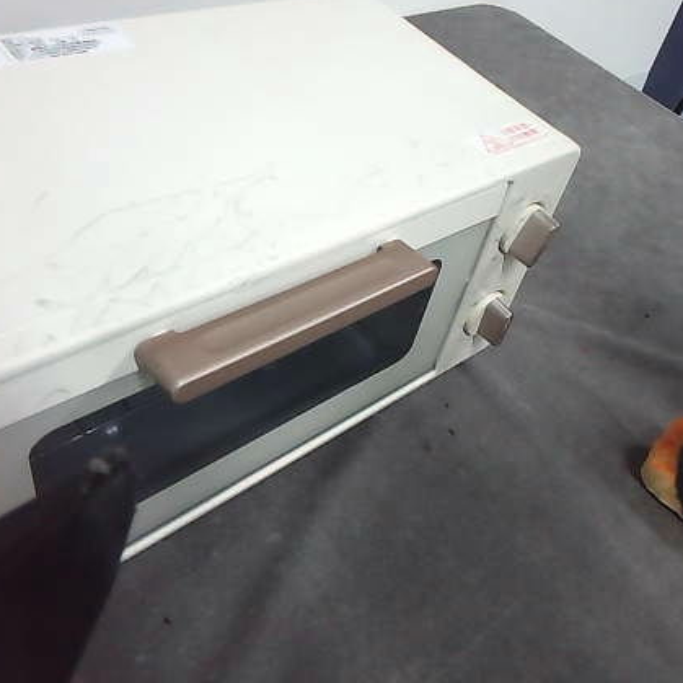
> What's the left-right and up-down distance between where the gripper is pointing and the oven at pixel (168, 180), in cm? Count right and down as positive.
-10.5, -0.4
> Which way should the end effector shift to line up with the handle, left or right?
left
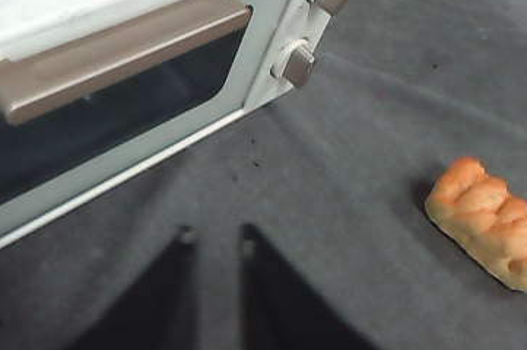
> Which way should the end effector shift to line up with the bread, left or right?
right
